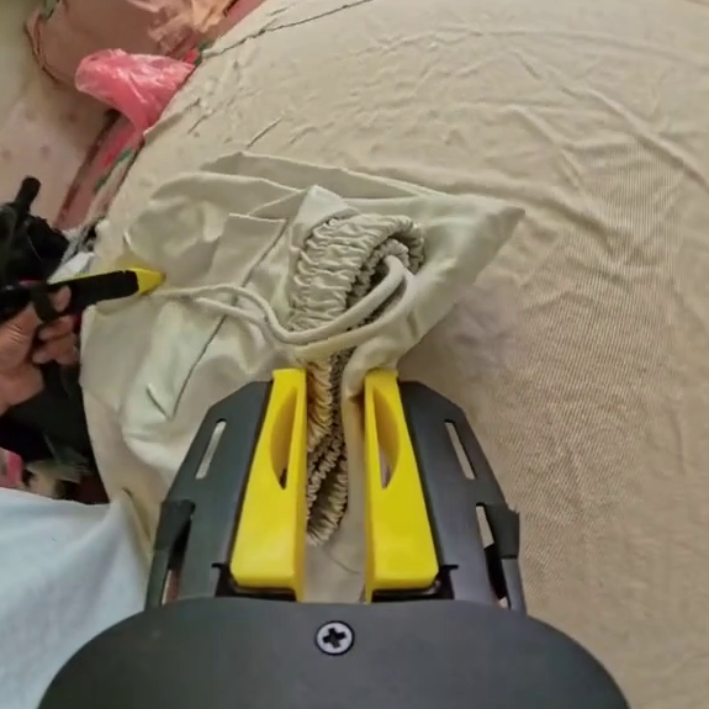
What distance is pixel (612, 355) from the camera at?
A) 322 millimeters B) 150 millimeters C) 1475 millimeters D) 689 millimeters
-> B
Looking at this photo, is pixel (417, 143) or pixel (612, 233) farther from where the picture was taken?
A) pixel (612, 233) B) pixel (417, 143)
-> B
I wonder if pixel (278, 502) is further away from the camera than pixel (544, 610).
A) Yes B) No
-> B
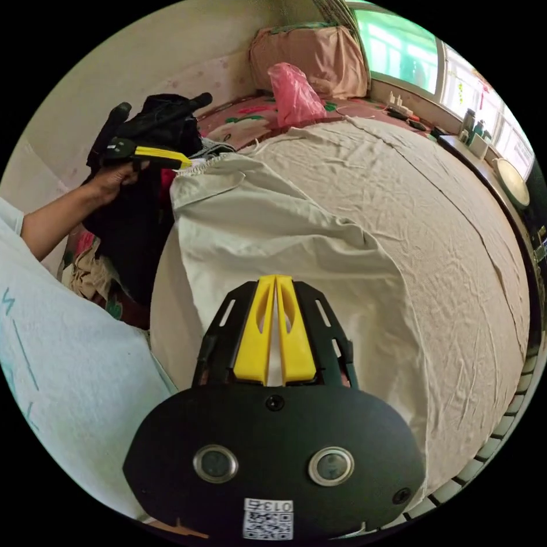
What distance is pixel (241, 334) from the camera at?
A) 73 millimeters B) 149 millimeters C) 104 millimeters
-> A
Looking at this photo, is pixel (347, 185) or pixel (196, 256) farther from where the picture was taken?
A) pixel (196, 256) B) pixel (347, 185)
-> B
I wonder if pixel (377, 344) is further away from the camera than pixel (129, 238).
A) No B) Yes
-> A
